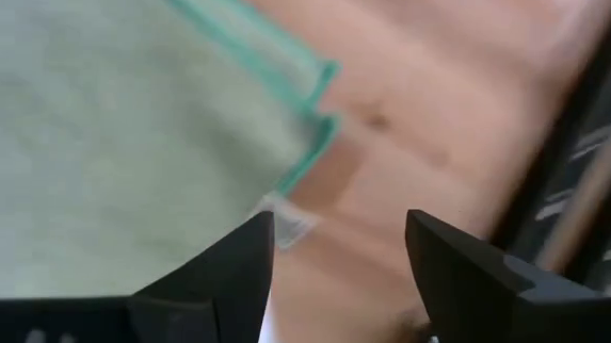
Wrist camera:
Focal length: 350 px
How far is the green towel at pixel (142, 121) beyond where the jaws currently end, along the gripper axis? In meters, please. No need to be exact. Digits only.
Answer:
0.06
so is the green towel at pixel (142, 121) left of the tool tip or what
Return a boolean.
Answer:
True
